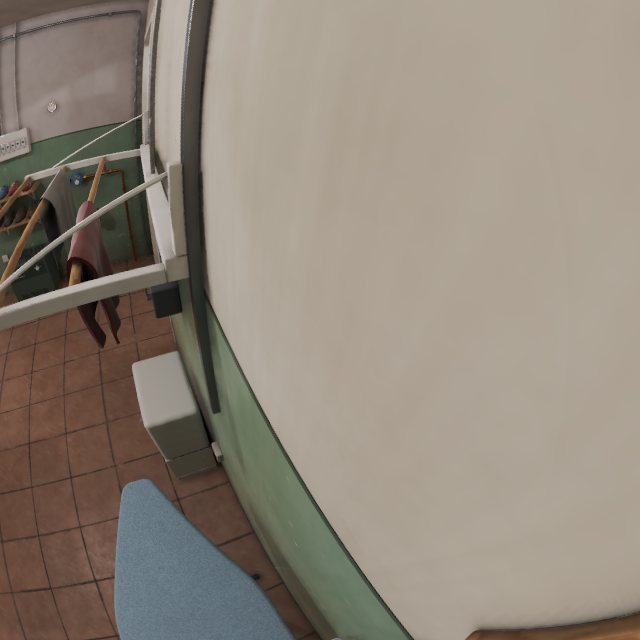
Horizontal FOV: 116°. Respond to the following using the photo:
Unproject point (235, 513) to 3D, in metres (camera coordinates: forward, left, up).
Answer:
(1.345, 0.424, -0.972)

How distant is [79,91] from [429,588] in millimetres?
3072

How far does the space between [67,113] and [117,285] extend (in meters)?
2.624

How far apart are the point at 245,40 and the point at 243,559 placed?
171.1 centimetres

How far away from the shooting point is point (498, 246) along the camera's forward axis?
75 millimetres

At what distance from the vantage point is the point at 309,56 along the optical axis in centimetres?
11.6

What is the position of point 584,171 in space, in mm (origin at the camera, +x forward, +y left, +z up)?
(48, -60, 33)

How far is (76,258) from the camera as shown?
1.251 feet

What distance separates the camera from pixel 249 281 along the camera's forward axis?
0.868 ft

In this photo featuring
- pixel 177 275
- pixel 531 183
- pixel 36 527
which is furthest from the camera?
pixel 36 527

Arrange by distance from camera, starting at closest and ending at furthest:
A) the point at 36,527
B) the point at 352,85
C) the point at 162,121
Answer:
1. the point at 352,85
2. the point at 162,121
3. the point at 36,527

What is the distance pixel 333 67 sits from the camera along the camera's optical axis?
106mm

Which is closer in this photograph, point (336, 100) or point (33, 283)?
point (336, 100)

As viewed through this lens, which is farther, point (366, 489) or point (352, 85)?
point (366, 489)

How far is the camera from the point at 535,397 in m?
0.074

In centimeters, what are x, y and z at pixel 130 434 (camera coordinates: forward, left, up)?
(152.6, 110.0, -66.5)

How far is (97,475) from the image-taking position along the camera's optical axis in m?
1.289

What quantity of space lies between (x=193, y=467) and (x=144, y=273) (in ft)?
4.388

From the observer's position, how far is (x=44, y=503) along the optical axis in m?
1.051

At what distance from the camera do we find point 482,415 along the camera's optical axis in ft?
0.302

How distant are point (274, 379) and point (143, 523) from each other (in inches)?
25.36

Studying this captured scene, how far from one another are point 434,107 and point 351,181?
0.049m

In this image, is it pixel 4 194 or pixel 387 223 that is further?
pixel 4 194
